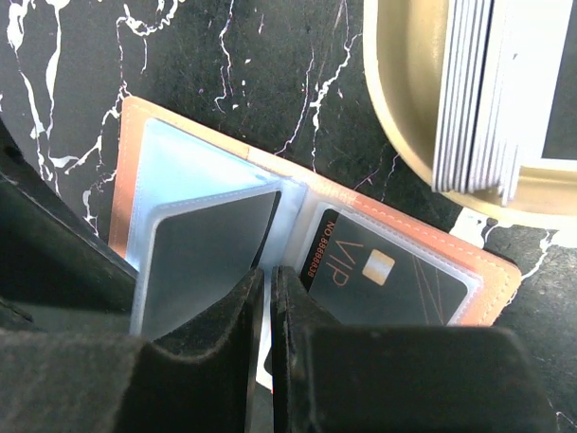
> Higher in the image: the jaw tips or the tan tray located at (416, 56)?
The tan tray located at (416, 56).
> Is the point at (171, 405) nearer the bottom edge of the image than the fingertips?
Yes.
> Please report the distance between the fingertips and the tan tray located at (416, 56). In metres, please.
Approximately 0.091 m.
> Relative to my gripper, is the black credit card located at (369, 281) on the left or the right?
Right.
